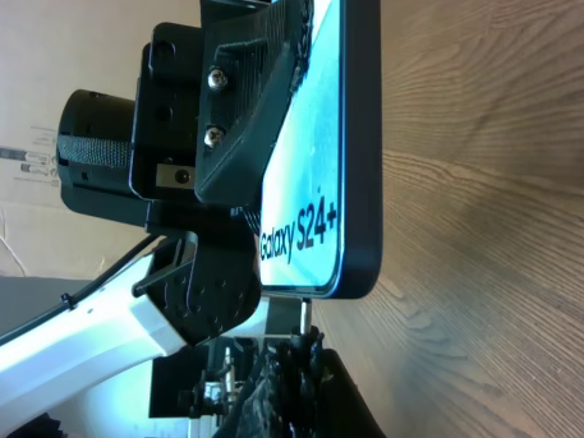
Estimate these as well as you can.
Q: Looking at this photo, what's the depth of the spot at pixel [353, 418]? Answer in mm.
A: about 62 mm
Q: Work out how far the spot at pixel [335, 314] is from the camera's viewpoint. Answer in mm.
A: about 726 mm
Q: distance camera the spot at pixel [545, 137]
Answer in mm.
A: about 294 mm
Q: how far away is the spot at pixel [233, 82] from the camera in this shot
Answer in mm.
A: about 147 mm
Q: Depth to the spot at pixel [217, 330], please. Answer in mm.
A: about 272 mm
